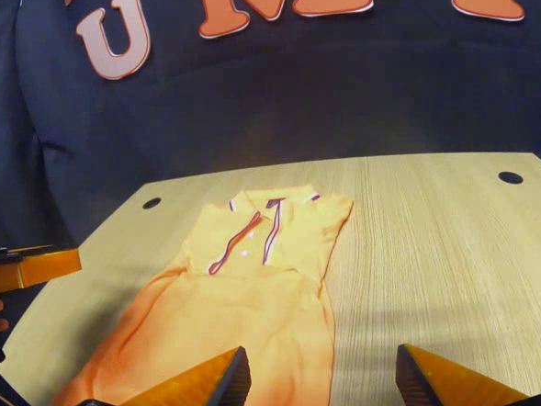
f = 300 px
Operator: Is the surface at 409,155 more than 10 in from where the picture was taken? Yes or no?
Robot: yes
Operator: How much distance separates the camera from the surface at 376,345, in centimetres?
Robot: 24.0 cm
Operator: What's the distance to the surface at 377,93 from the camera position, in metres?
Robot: 0.544 m
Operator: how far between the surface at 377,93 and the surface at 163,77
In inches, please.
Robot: 19.4 in
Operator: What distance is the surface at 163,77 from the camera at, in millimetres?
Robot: 627 mm
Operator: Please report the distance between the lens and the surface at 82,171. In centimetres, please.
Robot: 73.3 cm
